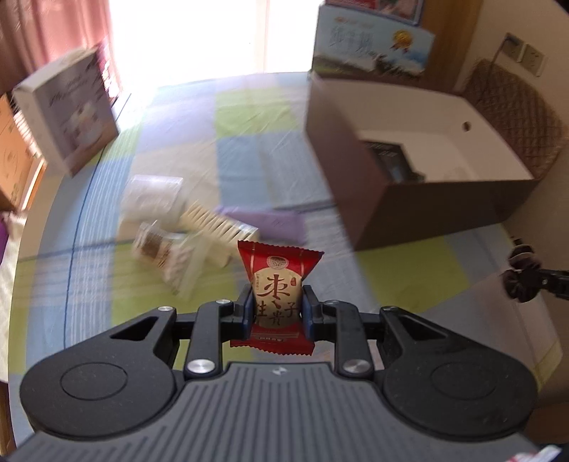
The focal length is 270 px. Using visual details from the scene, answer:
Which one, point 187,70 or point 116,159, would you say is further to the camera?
point 187,70

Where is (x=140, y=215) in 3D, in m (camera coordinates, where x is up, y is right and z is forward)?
(0.014, -0.177, 0.306)

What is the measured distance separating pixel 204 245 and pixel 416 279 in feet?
0.84

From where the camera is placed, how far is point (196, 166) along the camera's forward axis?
0.38 m

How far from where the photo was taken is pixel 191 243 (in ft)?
0.89

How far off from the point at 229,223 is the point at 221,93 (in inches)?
15.22

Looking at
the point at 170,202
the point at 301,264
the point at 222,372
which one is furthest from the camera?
the point at 170,202

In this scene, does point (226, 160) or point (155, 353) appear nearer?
point (155, 353)

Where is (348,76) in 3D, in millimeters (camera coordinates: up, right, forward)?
(240, 112, 367)

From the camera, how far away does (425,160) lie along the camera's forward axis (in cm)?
43.3

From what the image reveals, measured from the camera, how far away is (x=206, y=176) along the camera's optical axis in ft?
1.22

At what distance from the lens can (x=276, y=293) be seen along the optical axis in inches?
5.47

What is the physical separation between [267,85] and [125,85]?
114.2cm

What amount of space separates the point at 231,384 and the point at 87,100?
0.47 m

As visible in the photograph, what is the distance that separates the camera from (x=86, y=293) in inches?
9.93

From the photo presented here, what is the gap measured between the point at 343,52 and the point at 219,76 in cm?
30.9

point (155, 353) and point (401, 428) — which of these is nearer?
point (401, 428)

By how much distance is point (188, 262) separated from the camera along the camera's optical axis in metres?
0.27

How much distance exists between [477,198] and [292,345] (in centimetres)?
28.9

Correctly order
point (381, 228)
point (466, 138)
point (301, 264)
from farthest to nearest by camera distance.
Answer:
point (466, 138) > point (381, 228) > point (301, 264)

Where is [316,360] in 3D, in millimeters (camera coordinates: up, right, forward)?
(-128, 36, 229)

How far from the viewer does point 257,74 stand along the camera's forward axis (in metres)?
0.59

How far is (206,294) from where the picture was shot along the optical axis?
10.70 inches
